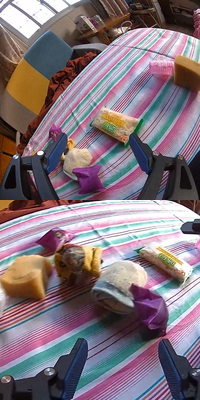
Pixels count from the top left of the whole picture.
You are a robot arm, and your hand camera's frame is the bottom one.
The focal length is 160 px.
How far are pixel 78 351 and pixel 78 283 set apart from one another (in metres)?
0.123

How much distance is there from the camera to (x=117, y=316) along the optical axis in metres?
0.199

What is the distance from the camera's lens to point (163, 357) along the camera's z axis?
3.92 inches

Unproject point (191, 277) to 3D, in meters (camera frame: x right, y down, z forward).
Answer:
(0.176, -0.045, 0.260)

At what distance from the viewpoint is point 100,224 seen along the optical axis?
32.0 cm

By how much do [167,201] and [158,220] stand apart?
0.834 feet

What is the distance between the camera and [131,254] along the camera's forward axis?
275 millimetres

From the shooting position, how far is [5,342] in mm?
160

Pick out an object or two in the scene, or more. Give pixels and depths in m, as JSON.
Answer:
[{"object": "purple packet", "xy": [150, 310], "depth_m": 0.169}, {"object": "small purple sachet", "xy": [54, 239], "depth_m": 0.235}]

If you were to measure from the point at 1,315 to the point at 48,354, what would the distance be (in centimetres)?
8.6

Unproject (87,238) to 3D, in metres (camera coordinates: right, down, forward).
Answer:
(-0.027, -0.119, 0.287)

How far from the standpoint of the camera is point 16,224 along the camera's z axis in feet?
0.960

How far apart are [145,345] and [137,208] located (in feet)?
1.344

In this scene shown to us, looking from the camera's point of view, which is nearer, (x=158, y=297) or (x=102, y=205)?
(x=158, y=297)

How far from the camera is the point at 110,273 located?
0.613 feet

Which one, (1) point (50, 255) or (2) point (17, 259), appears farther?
(1) point (50, 255)

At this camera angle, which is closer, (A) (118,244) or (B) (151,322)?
(B) (151,322)

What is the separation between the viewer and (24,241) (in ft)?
0.862
